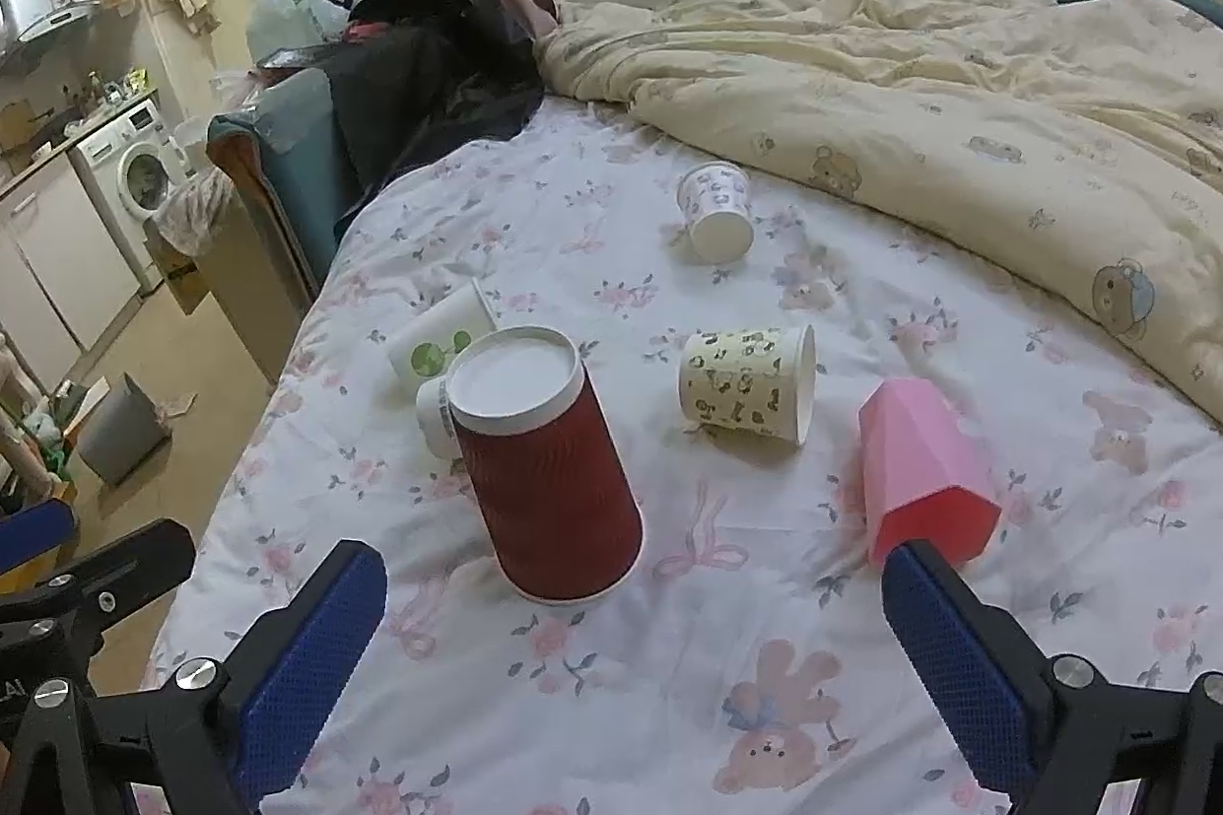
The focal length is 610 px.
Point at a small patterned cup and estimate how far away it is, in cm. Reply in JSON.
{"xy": [717, 211], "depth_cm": 48.7}
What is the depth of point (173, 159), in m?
2.190
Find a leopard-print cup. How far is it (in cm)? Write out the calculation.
Position in the image: (749, 383)
Endpoints: (741, 432), (750, 329)
Size in the image = √((750 - 741)² + (432 - 329)²) = 103 px
Real size ≈ 5.9 cm
Distance from the camera = focal length × real size / size in the image = 610 × 5.9 / 103 = 34.9 cm
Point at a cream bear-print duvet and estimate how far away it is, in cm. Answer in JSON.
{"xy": [1053, 132], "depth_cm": 46.4}
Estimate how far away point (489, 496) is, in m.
0.267
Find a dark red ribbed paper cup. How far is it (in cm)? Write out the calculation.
Position in the image: (550, 467)
Endpoints: (474, 489), (611, 439)
Size in the image = √((611 - 474)² + (489 - 439)²) = 146 px
Real size ≈ 6.6 cm
Distance from the camera = focal length × real size / size in the image = 610 × 6.6 / 146 = 27.6 cm
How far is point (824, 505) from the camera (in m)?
0.319
